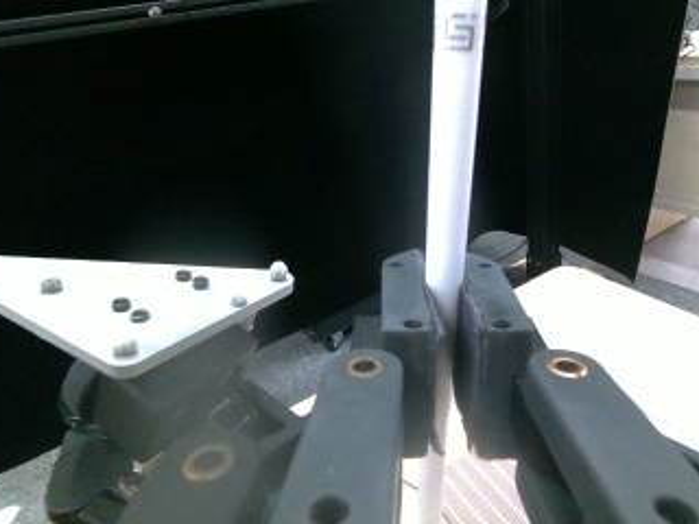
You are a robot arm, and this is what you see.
So how far away from us is the spot at pixel (149, 147) in this picture, in centimetres? Tell me briefly.
105.4 centimeters, roughly.
Is the stick at (453, 164) less than 6 centimeters out from the lens? Return a boolean.
false
what depth is the spot at pixel (416, 103) at
(Unit: centimetres) Tell me briefly.
The camera is 137.2 centimeters from the spot at pixel (416, 103).
Report the depth difference of the spot at pixel (53, 42) with respect to the spot at pixel (520, 422). (Unit: centimetres) Tell me briefly.
It's 84.3 centimeters farther away.
Could you work out the distance between the spot at pixel (416, 103) and the stick at (453, 164), in centimetres? Tell me briefly.
It comes to 137.6 centimeters.
How far is the spot at pixel (245, 219) from where the picture was taken, in centimetres? Tell me briefly.
Looks like 123.0 centimeters.
